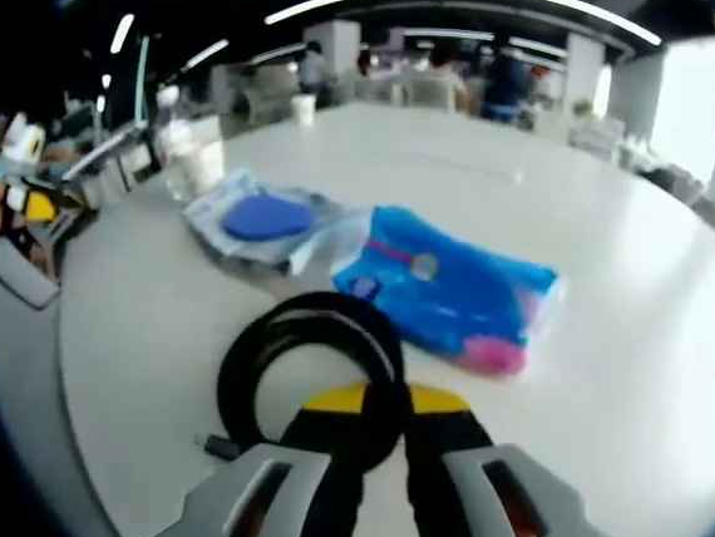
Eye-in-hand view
How much distance separates the camera from the blue plastic packet @ <450, 300>?
a. 155 millimetres
b. 71 millimetres
c. 33 millimetres
Answer: a.
Please determine whether the surface at <472, 119> is closer to the camera than the surface at <422, 123>.
a. Yes
b. No
Answer: b.
Of the surface at <479, 419> and the surface at <418, 185>, is the latter farther from the camera?
a. No
b. Yes
Answer: b.
how much behind the surface at <458, 435> is the surface at <547, 176>
a. 631 millimetres
b. 141 millimetres
c. 298 millimetres
Answer: c.
At what distance from the camera does the surface at <471, 186> appear?
a. 586 millimetres
b. 315 millimetres
Answer: b.
Compute the norm of the vector from the surface at <422, 123> to the blue plastic packet @ <450, 300>.
a. 178 millimetres
b. 277 millimetres
c. 432 millimetres
d. 675 millimetres
Answer: d.
How long would a straight line from the surface at <471, 186> to the surface at <458, 435> be?
a. 318 millimetres
b. 153 millimetres
Answer: a.
